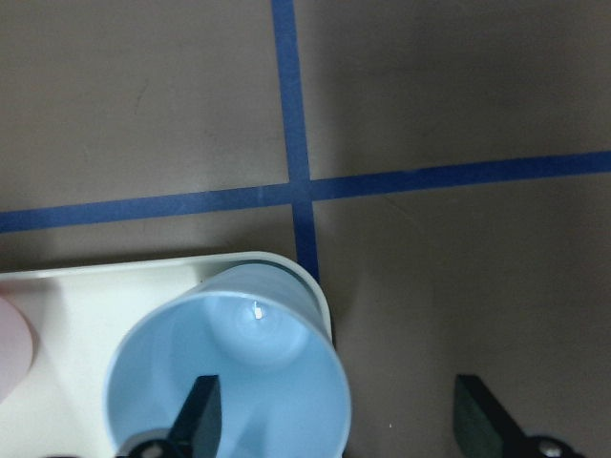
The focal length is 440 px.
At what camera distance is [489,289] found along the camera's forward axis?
21.7 cm

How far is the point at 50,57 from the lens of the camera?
200 mm

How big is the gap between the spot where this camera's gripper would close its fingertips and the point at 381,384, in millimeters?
73

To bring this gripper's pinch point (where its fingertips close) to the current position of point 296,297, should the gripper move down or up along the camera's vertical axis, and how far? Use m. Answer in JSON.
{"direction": "up", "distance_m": 0.032}

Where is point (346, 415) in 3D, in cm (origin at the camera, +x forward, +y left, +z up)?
(14.6, -1.3, -6.1)

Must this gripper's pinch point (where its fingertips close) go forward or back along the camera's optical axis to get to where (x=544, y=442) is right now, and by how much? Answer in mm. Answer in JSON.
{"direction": "back", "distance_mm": 53}

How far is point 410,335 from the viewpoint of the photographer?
0.221 metres

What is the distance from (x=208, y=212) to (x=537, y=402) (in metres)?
0.192

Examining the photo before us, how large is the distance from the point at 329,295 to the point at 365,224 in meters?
0.039

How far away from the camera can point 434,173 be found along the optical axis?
0.208m

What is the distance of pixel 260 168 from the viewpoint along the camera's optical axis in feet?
0.683

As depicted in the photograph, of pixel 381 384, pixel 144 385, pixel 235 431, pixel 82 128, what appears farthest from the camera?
pixel 381 384

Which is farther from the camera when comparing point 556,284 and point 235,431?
point 556,284

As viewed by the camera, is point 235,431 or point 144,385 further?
point 235,431

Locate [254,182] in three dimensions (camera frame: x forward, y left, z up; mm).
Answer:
(209, 25, 23)

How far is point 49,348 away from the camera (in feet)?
0.725

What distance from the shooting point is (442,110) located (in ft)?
0.668

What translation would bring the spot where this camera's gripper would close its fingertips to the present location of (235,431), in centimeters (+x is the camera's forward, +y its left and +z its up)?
(2.1, 4.2, -2.5)

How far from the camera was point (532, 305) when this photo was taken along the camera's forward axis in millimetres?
219

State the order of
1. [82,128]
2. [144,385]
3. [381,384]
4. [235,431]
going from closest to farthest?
[144,385], [235,431], [82,128], [381,384]

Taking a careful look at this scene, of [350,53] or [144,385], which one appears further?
[350,53]

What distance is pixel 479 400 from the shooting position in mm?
130

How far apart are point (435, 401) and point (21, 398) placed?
0.212 metres

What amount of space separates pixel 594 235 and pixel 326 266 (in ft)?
0.427

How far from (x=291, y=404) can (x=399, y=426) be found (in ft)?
0.240

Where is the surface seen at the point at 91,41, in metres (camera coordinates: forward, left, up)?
(0.199, 0.098, 0.086)

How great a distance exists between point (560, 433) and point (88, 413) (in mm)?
245
